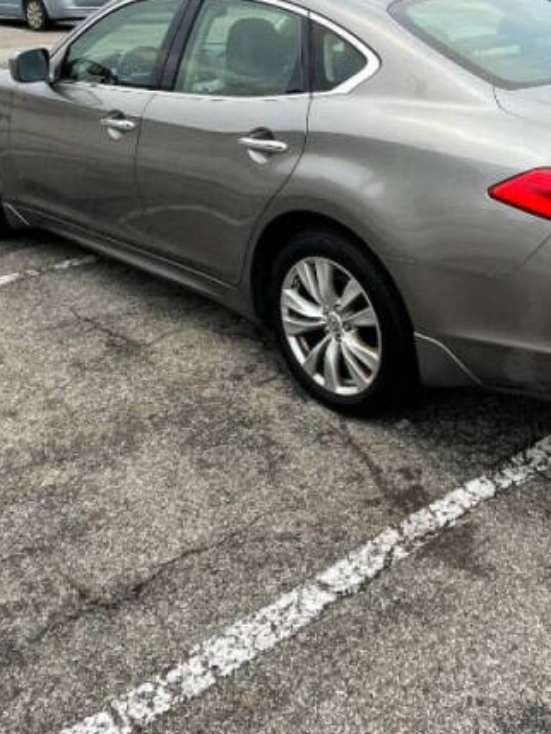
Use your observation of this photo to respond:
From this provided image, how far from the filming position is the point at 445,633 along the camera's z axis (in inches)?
90.6

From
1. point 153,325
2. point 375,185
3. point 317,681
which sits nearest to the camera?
point 317,681

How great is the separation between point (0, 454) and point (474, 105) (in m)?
1.93

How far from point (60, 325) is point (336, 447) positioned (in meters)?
1.57

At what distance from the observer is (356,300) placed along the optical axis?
2.94m

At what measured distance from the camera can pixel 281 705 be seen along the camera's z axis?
2.15 m

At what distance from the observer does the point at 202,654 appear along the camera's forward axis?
2.29m

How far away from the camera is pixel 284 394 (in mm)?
3390

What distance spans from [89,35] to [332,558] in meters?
2.78

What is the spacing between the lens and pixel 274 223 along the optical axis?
310 cm

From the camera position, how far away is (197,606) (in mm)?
2446

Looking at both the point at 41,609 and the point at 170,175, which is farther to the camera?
the point at 170,175

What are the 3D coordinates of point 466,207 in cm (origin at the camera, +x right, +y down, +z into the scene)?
(54, -45, 248)

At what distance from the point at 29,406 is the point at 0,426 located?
0.49 feet

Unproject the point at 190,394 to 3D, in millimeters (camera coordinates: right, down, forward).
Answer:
(-310, 86, 3429)

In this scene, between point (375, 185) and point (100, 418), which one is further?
point (100, 418)

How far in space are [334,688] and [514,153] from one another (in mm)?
1426

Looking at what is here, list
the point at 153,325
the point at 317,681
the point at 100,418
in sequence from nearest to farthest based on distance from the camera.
1. the point at 317,681
2. the point at 100,418
3. the point at 153,325

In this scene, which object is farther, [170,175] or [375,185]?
[170,175]

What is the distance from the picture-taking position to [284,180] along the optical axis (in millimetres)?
2990

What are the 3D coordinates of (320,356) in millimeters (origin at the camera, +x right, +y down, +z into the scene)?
(163, -46, 3177)

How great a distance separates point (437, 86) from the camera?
2672 millimetres

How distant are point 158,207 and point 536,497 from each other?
1834 millimetres
